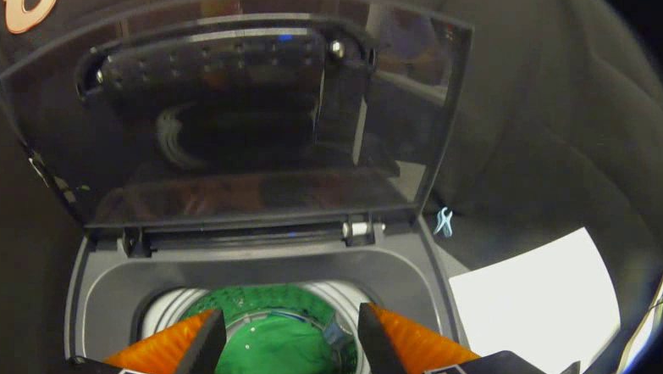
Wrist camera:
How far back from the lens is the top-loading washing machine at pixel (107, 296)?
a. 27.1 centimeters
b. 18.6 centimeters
b
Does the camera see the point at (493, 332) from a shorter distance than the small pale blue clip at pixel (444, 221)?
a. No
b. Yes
b
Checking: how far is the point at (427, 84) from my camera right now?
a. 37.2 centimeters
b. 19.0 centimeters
b
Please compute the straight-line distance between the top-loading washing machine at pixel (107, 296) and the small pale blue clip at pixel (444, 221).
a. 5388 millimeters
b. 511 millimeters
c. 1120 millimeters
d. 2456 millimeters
c
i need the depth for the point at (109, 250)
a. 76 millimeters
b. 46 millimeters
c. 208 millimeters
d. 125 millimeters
c
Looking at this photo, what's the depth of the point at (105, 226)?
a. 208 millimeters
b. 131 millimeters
a
